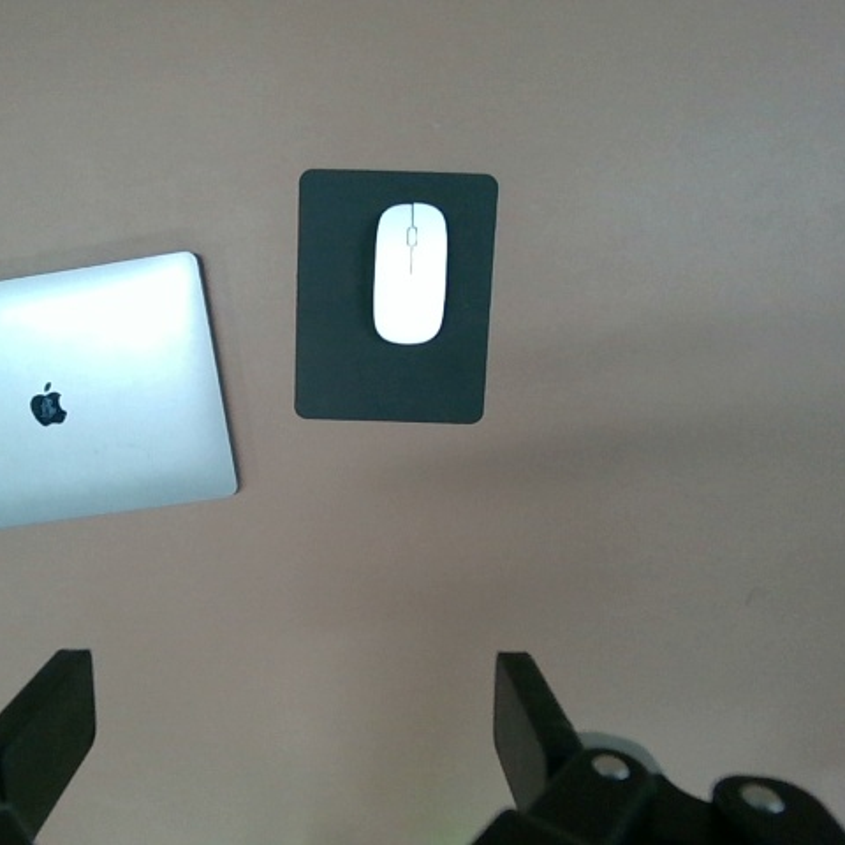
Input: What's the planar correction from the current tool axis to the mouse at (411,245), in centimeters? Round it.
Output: Move 7 centimeters to the right and 18 centimeters up.
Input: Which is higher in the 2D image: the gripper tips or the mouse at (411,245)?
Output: The mouse at (411,245) is higher in the 2D image.
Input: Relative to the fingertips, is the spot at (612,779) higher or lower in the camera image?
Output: In the camera image, the spot at (612,779) appears lower than the fingertips.
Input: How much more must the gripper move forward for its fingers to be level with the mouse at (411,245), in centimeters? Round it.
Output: 40 centimeters or so.
